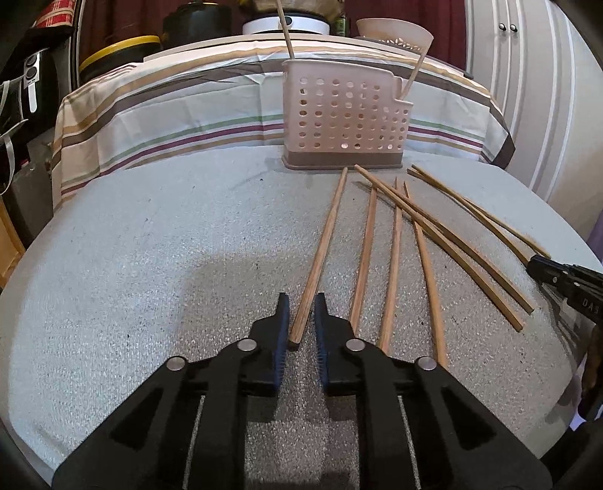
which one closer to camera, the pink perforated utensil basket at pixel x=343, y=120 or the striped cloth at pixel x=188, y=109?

The pink perforated utensil basket

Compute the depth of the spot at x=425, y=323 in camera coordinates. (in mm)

Around 125 mm

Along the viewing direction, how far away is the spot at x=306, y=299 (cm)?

Around 13.8 cm

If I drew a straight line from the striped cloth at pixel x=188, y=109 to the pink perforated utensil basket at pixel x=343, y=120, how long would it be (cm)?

Around 34.6 cm

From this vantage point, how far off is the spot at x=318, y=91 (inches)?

Around 9.4 in

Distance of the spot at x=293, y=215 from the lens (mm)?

Around 210 mm

